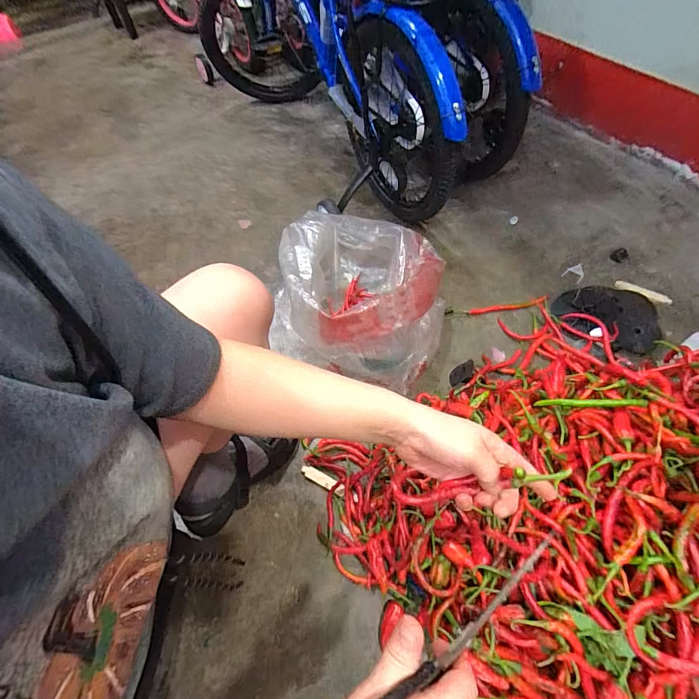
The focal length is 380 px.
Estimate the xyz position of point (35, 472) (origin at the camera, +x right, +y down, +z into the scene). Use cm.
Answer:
(-12.5, 4.9, 15.2)

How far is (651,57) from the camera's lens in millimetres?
1072

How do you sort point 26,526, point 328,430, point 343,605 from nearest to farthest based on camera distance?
point 26,526 → point 328,430 → point 343,605

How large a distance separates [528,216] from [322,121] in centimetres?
79.5

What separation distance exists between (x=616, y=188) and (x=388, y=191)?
64.7 centimetres

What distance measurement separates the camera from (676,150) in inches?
43.71

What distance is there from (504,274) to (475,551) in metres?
0.66

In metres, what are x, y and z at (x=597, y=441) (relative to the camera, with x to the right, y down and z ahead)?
(0.353, 0.130, 0.544)

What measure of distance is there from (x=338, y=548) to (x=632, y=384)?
49.8 centimetres

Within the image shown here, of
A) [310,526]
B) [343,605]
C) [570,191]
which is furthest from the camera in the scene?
[570,191]

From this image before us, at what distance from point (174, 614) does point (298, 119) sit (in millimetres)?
1440

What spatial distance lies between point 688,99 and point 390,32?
0.91 m

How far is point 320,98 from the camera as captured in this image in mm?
1424

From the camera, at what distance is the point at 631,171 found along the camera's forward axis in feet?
3.65

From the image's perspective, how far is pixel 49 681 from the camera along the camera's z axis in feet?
0.54

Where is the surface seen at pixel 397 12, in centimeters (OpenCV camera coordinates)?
(8.5, -59.0, 67.0)

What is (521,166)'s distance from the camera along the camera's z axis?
3.827 feet

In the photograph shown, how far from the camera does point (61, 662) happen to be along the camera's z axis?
17.1 cm

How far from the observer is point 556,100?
1300 millimetres

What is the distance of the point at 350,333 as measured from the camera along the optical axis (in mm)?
648

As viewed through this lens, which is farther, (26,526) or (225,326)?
(225,326)

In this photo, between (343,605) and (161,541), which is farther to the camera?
(343,605)

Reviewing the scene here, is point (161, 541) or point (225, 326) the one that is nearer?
point (161, 541)
